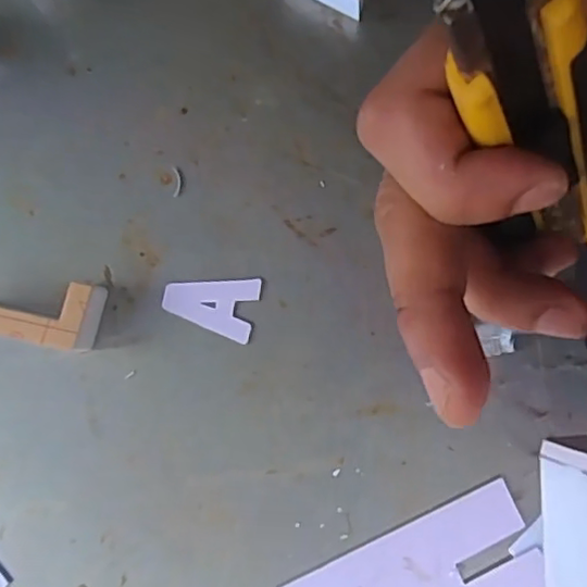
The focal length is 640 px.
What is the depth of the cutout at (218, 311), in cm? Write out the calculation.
Edges: (161, 300), (259, 299)
Real size: about 8.7 cm
Apparent size = sqrt((259 - 161)^2 + (300 - 299)^2) = 98 px
Depth = focal length * real size / apparent size = 640 * 8.7 / 98 = 56.8 cm
